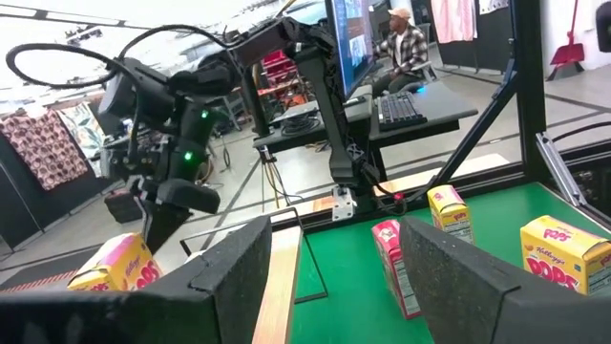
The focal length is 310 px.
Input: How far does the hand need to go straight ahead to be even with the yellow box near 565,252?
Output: around 17.7cm
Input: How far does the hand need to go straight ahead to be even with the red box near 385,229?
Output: around 29.5cm
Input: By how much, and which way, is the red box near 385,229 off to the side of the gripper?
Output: right 9.9cm
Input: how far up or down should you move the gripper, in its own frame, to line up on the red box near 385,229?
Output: down 17.0cm
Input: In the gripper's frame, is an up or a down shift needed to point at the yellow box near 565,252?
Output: down
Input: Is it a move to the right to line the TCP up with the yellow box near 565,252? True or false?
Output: true
